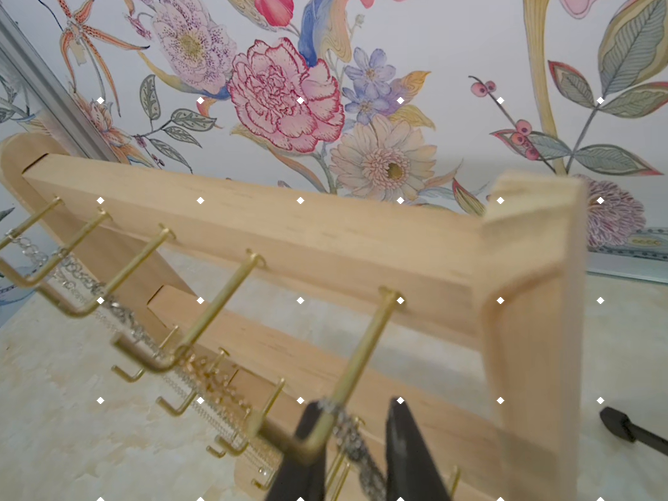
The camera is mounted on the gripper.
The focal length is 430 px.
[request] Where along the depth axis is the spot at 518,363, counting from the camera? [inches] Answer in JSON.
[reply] {"answer_in": 2.7}
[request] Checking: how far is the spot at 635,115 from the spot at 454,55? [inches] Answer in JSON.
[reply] {"answer_in": 5.3}
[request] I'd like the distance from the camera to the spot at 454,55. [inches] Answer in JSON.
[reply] {"answer_in": 12.3}
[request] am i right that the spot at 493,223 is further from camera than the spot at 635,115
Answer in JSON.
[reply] {"answer": false}
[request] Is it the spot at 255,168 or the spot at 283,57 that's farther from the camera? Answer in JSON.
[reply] {"answer": "spot at 255,168"}
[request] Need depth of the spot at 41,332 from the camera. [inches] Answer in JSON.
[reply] {"answer_in": 23.6}
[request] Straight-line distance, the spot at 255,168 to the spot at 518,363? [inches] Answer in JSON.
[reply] {"answer_in": 20.6}
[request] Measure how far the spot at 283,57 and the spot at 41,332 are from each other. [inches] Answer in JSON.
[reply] {"answer_in": 18.8}
